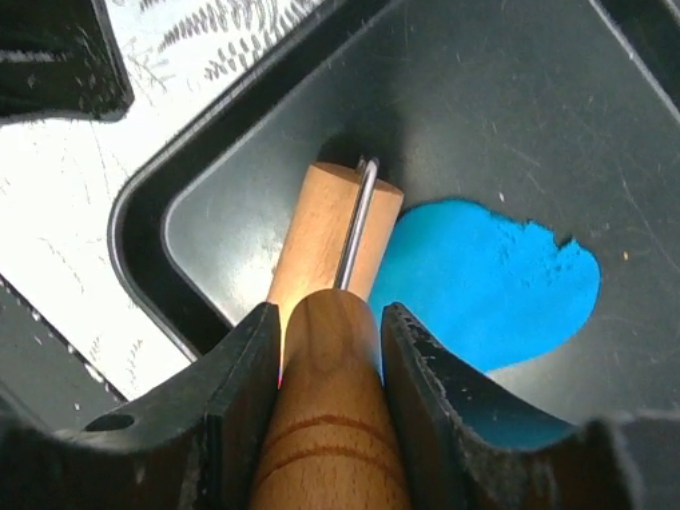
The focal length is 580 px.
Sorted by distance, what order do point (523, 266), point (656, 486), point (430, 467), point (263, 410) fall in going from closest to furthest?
point (656, 486)
point (430, 467)
point (263, 410)
point (523, 266)

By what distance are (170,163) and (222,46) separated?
5.5 cm

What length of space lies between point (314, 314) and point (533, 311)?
15.9 centimetres

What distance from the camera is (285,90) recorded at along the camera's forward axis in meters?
0.243

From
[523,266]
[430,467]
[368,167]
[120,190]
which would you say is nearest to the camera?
[430,467]

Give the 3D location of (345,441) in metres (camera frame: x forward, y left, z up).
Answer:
(0.096, -0.001, -0.031)

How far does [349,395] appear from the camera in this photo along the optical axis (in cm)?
10.7

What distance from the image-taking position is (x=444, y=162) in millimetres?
251

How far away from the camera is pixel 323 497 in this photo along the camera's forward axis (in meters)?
0.085

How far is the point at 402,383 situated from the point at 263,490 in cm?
2.9

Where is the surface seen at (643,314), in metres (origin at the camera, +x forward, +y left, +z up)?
(0.265, -0.139, -0.027)

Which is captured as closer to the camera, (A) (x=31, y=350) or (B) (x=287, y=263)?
(B) (x=287, y=263)

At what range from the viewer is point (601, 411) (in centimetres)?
27.7

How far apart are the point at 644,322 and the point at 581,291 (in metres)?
0.034

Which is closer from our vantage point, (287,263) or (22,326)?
(287,263)

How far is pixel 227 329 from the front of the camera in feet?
0.889

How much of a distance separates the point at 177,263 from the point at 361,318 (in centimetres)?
15.3

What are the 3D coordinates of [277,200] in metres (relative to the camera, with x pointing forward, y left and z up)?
(0.257, 0.028, 0.024)

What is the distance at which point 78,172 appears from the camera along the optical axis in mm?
257

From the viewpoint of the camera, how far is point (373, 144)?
0.821 ft

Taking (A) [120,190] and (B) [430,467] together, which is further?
(A) [120,190]

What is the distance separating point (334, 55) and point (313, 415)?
180 millimetres

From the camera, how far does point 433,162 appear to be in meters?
0.251
